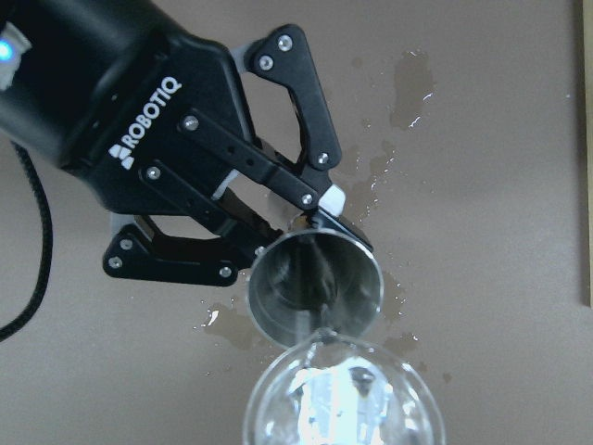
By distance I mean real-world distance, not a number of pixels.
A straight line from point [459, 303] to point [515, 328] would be 51 millimeters long.
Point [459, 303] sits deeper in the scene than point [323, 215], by 173 millimeters.
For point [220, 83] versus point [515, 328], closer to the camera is point [220, 83].
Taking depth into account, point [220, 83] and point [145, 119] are 31 millimeters apart.
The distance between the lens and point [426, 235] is 353 millimeters.
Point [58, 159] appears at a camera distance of 156 millimeters.
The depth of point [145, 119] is 162 millimeters.
